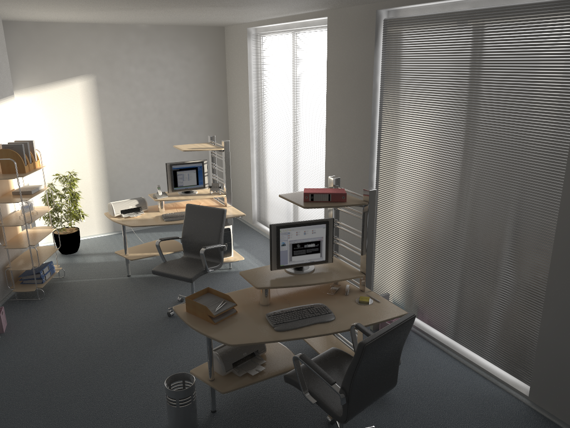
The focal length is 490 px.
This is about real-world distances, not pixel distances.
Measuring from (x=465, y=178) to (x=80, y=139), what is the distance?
5.28 metres

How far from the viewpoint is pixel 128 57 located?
22.9 feet

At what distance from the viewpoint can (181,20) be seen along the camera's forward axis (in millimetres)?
6380

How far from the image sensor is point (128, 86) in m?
7.07

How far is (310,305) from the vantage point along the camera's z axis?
12.0ft

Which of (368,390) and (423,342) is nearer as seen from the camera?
(368,390)

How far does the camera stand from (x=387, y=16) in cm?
463

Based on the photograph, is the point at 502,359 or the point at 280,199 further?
the point at 280,199

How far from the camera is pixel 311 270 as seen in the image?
3.92 meters

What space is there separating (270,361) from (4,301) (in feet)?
10.9

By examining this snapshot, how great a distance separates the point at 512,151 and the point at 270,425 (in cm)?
265

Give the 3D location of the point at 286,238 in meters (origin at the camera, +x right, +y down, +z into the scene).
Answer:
(0.01, 0.19, 3.78)

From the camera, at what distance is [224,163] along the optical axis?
608cm

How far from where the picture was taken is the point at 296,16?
5.74 metres

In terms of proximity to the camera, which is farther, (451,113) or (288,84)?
(288,84)

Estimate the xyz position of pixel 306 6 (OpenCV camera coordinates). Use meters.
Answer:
(0.22, -2.03, 4.84)

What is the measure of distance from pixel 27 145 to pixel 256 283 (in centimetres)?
325

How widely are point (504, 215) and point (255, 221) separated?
4.53 m

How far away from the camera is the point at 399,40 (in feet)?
14.6

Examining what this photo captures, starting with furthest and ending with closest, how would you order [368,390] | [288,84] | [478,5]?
[288,84] > [478,5] > [368,390]

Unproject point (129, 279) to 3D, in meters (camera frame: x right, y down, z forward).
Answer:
(-1.86, 0.78, 5.92)

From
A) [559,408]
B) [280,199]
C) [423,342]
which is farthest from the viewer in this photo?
[280,199]

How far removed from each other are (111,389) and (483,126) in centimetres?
358
